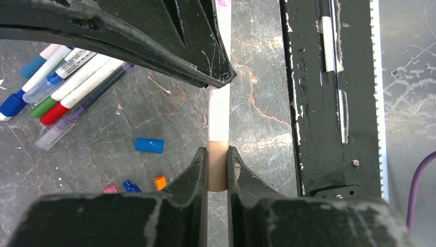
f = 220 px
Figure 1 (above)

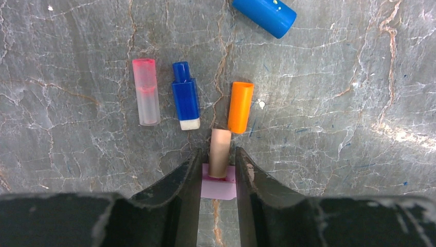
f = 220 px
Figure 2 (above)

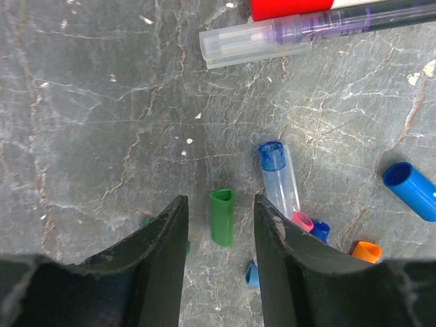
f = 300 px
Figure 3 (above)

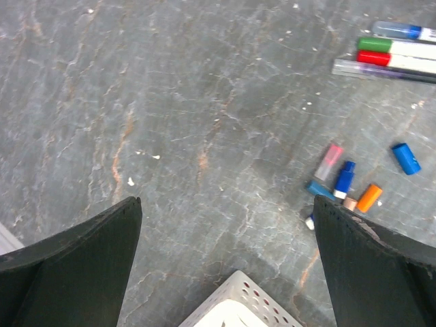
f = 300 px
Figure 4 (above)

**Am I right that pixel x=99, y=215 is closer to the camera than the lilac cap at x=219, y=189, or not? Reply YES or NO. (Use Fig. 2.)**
YES.

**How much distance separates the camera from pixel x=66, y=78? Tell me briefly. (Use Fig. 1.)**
Its depth is about 244 mm.

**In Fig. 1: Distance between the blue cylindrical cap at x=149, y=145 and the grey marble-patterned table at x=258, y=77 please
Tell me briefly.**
Just about 155 mm.

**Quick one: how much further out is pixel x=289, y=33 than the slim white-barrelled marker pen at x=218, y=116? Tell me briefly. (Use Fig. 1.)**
Approximately 147 mm.

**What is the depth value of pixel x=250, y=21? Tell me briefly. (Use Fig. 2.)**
122 mm, roughly.

